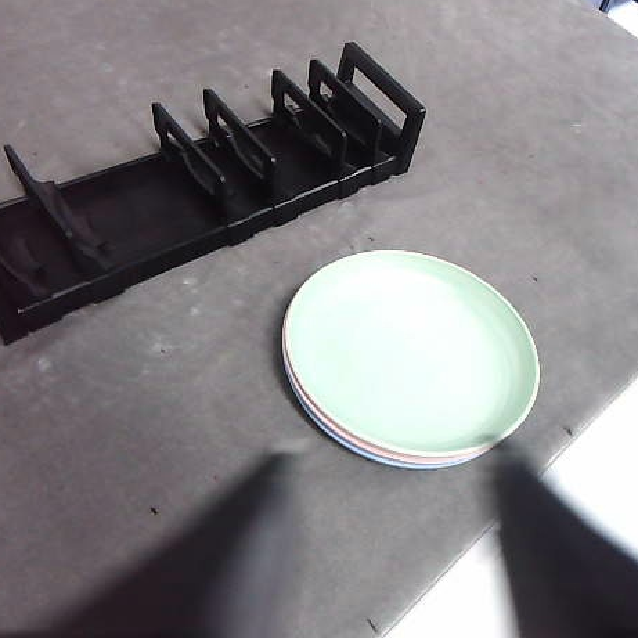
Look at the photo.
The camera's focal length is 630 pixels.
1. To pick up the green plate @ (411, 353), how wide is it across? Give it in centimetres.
20.7 centimetres
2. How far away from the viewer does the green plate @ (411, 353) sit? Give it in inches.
20.6 inches
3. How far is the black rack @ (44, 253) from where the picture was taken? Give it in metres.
0.497 metres
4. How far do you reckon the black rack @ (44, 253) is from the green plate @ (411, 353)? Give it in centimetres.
30.1 centimetres
